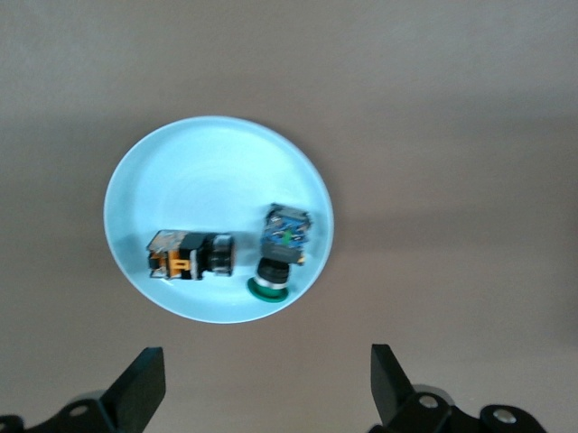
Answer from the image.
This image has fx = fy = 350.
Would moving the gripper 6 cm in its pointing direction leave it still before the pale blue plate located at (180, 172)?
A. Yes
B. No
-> A. Yes
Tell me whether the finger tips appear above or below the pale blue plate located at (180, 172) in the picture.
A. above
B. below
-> B. below
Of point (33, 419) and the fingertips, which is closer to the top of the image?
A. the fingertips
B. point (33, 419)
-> A. the fingertips
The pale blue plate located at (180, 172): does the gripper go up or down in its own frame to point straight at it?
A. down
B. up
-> B. up
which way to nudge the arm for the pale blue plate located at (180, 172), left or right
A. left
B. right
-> A. left
